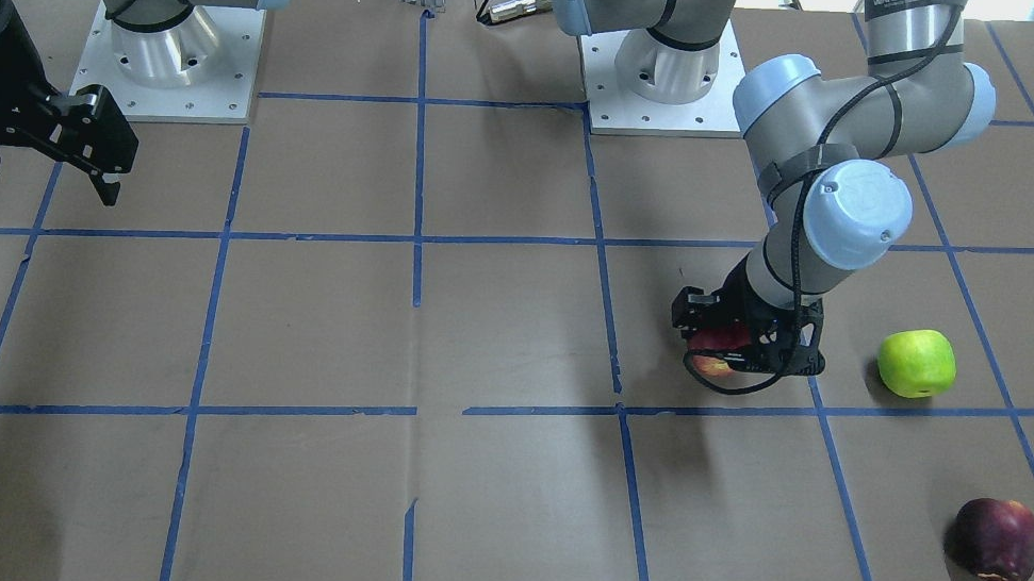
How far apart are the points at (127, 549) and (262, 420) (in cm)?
18.5
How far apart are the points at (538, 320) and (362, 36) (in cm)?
55.9
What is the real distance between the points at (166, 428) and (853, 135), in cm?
75.0
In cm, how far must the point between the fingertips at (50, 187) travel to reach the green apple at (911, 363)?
87.6
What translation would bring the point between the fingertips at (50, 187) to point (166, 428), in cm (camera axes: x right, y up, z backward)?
-2.6, -22.8, -27.2
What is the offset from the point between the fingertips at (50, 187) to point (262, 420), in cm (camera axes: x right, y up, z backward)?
8.0, -22.1, -27.9
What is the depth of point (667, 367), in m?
0.897
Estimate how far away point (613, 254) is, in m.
0.979
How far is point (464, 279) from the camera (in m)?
0.944
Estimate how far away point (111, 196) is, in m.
0.550
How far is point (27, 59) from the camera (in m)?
0.446
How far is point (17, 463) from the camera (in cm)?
80.0
